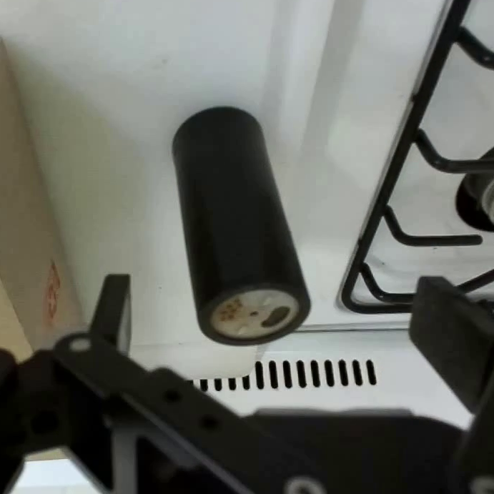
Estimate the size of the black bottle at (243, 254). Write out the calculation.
True span ≈ 9.6 cm
Opposite edges: (217, 107), (259, 344)
Apparent span = √((259 − 217)² + (344 − 107)²) = 241 px
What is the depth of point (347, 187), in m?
0.31
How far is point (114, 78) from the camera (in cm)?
20.4
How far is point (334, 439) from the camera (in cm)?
8.9
